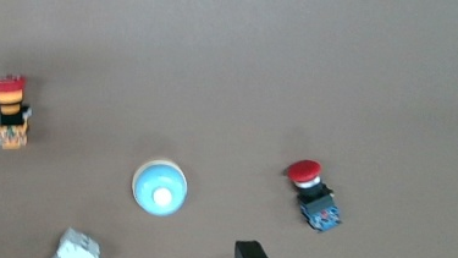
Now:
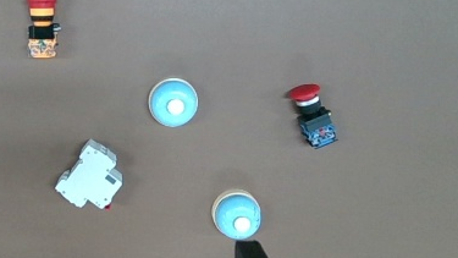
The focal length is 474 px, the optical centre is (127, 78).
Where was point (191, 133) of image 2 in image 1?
[180, 219]
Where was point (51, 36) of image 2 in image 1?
[21, 122]
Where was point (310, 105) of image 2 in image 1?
[311, 187]
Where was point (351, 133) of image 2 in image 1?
[355, 211]
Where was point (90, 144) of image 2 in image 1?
[70, 237]
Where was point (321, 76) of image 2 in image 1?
[321, 150]
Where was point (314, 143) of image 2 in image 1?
[316, 226]
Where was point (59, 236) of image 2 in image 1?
out of view
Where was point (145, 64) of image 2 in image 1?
[128, 145]
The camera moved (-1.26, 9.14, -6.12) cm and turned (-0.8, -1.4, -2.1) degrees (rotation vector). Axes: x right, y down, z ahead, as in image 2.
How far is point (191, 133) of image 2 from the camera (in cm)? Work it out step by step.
Match in image 1: (180, 219)
Lens distortion: small
With the camera's turn undone = (180, 219) rotated by (0.8, 1.4, 2.1) degrees = (186, 214)
Shift in y = 214 - 133 = 81 px
Pixels from centre = 214 - 78 = 136 px
Depth = (focal length × move down - pixels from centre × move ahead) / shift = (474 × 9.14 - 136 × (-6.12)) / 81 = (4332.36 - (-832.32)) / 81 = 5164.68 / 81 = 63.8 cm
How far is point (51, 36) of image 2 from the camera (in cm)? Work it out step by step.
Match in image 1: (21, 122)
Lens distortion: small
With the camera's turn undone = (21, 122) rotated by (0.8, 1.4, 2.1) degrees = (32, 111)
Shift in y = 111 - 36 = 75 px
Pixels from centre = 111 - 78 = 33 px
Depth = (focal length × move down - pixels from centre × move ahead) / shift = (474 × 9.14 - 33 × (-6.12)) / 75 = (4332.36 - (-201.96)) / 75 = 4534.32 / 75 = 60.5 cm
